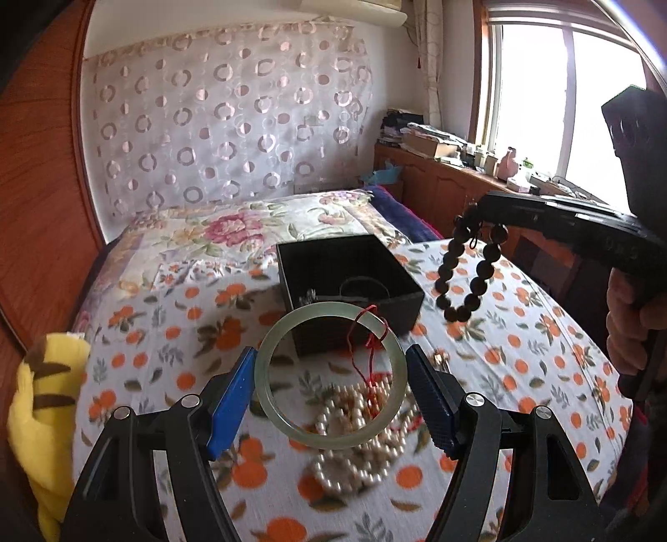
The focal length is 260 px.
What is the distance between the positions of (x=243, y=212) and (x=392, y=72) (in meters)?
1.88

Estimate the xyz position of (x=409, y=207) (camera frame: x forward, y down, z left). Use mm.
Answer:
(1886, -597, -602)

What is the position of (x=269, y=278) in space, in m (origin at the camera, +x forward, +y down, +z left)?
(0.337, -0.007, 0.085)

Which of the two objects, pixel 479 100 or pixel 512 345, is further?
pixel 479 100

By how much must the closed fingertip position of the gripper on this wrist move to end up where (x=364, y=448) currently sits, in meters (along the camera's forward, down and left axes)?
(0.032, 0.088, -0.023)

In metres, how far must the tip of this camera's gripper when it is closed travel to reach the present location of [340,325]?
0.09

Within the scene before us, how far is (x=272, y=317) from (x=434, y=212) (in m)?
1.68

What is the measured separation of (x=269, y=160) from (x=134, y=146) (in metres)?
1.14

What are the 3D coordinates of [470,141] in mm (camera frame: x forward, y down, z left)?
(1575, -1111, -1077)

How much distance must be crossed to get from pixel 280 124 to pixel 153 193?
114.6 centimetres

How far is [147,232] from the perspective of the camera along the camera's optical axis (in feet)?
3.11

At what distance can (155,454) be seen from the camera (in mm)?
140

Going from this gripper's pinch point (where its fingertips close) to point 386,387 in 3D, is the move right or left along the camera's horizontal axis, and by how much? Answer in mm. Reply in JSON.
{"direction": "right", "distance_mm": 48}

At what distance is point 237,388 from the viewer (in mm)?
87

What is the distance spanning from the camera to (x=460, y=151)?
5.116 ft

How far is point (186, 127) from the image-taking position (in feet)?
4.59

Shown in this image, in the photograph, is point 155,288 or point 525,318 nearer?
point 525,318

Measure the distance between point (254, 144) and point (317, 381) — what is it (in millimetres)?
1987

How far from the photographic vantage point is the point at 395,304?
8.97 inches

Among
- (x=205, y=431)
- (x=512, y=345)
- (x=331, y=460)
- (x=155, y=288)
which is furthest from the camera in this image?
(x=155, y=288)

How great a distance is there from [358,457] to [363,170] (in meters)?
2.32

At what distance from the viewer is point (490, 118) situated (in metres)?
1.41

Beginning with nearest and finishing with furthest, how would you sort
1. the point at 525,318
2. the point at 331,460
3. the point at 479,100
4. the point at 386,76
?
the point at 331,460
the point at 525,318
the point at 479,100
the point at 386,76

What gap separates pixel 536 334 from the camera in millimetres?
264

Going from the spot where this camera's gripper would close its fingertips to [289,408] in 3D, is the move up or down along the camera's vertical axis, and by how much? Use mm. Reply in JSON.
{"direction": "down", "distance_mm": 71}

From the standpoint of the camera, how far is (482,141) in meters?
1.54

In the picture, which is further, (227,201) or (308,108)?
(227,201)
